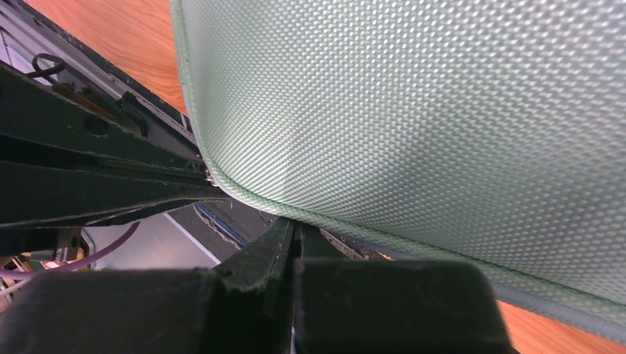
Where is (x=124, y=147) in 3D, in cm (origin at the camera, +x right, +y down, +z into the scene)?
(-7.5, -1.1, 12.7)

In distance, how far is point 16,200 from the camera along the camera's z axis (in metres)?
0.098

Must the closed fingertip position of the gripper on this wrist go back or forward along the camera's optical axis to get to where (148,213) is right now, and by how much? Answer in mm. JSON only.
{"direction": "forward", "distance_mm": 22}

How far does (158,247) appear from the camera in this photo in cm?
45.7

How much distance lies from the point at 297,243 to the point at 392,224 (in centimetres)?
3.1

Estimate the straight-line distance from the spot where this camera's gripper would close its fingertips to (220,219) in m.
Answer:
0.203

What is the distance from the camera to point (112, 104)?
0.369m

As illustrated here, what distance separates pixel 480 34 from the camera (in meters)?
0.075

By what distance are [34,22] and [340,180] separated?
21.84 inches

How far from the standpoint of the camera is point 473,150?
0.082 meters

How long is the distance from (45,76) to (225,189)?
44.0 cm

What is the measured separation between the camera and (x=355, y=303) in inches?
1.22

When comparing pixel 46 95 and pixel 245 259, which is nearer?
pixel 245 259

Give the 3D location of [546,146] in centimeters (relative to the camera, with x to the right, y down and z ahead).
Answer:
(5.7, -0.7, 7.5)

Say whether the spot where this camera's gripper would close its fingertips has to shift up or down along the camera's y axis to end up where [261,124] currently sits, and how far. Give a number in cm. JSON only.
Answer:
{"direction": "up", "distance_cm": 3.6}

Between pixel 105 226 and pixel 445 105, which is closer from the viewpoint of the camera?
pixel 445 105

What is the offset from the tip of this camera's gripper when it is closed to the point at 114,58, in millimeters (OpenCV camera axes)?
(-207, -145, 193)

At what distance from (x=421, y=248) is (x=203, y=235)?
31.2cm

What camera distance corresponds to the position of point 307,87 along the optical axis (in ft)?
0.326

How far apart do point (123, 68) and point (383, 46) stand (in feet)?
1.131

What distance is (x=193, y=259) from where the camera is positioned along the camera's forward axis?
1.333 ft

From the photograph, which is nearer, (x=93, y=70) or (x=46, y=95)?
(x=46, y=95)

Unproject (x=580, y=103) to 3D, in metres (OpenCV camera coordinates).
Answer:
(0.061, -0.016, 0.070)

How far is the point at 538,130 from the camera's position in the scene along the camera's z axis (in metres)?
0.075

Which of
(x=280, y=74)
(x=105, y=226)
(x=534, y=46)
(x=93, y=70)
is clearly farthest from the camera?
(x=93, y=70)

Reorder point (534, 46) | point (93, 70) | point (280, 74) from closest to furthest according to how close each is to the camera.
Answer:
point (534, 46), point (280, 74), point (93, 70)

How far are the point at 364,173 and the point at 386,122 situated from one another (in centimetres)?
1.7
